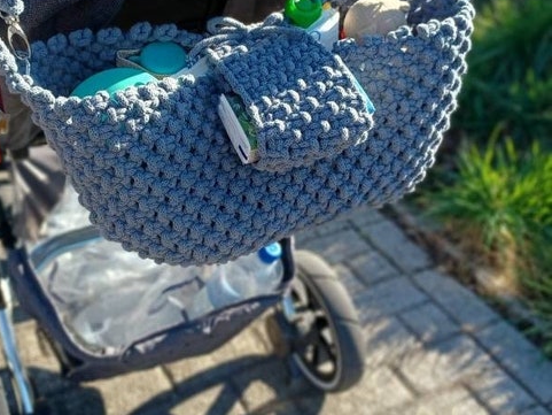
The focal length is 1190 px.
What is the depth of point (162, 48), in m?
0.99
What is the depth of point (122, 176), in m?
0.90
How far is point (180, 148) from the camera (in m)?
0.91
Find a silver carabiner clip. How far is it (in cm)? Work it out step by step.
Location: (18, 43)
Opposite edges: (9, 16), (26, 72)
Size in the image = √((26 - 9)² + (72 - 16)²) = 59 px
Physical size ≈ 4.6 cm
Distance = focal length · physical size / size in the image = 1190 · 4.6 / 59 = 92.8 cm
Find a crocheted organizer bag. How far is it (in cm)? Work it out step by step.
Location: (277, 82)
Opposite edges: (29, 105), (456, 95)
Size in the image = √((456 - 29)² + (105 - 95)²) = 427 px
Physical size ≈ 33.5 cm
Distance = focal length · physical size / size in the image = 1190 · 33.5 / 427 = 93.4 cm
